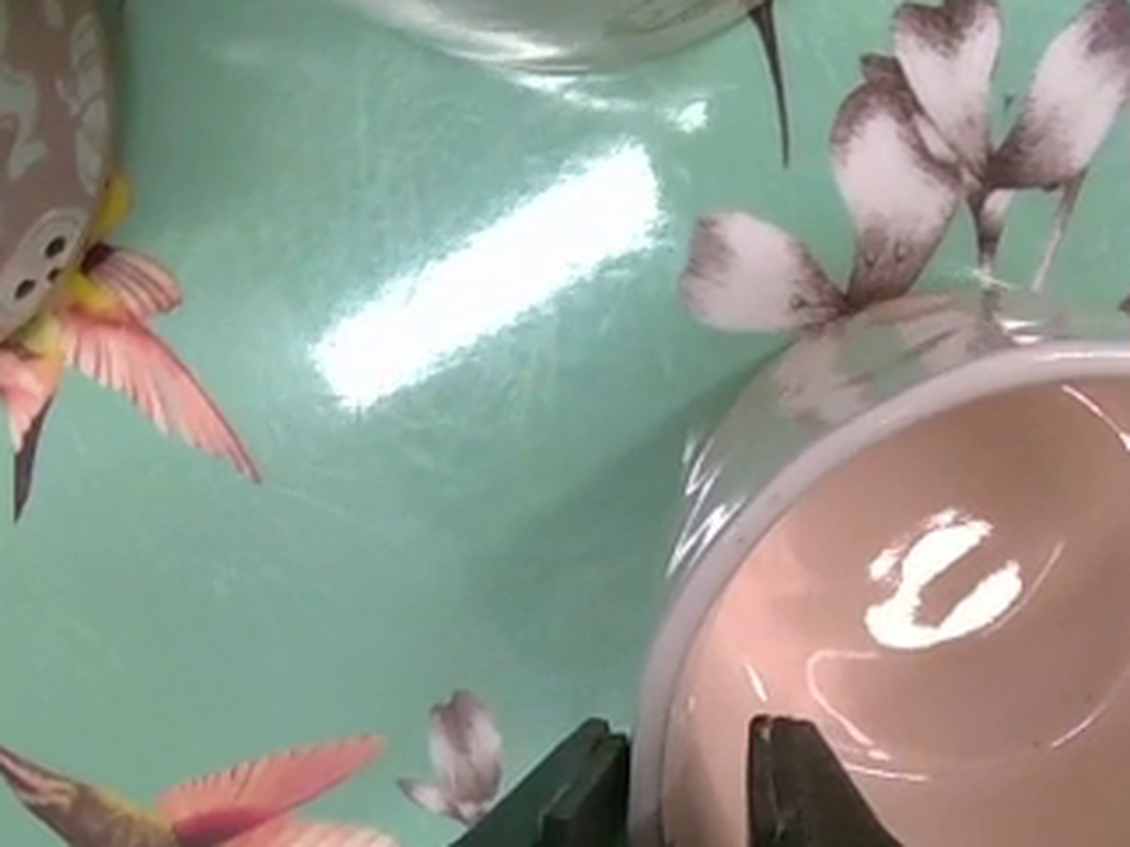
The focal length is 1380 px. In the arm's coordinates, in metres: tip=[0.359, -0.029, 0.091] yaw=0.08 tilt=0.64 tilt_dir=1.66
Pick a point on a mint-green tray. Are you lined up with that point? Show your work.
Mint-green tray: pixel (418, 246)
Where the gripper would land if lowered vertically: (688, 748)
Error right in the picture: about -0.043 m
Error up in the picture: about 0.053 m
Picture right, in the arm's axes = (cos(yaw), sin(yaw)) = (cos(0.08), sin(0.08)) = (0.997, 0.080)
Picture up, in the arm's axes = (-sin(yaw), cos(yaw)) = (-0.080, 0.997)
Move = error right * picture right + error up * picture up = -0.043 * (0.997, 0.080) + 0.053 * (-0.080, 0.997) = (-0.047, 0.049) m
Target = tip + move = (0.359, -0.029) + (-0.047, 0.049) = (0.312, 0.020) m
Length of the move = sqrt((-0.047)^2 + 0.049^2) = 0.068 m
Lined up (within 0.02 m)? 0.068 >= 0.02, so no
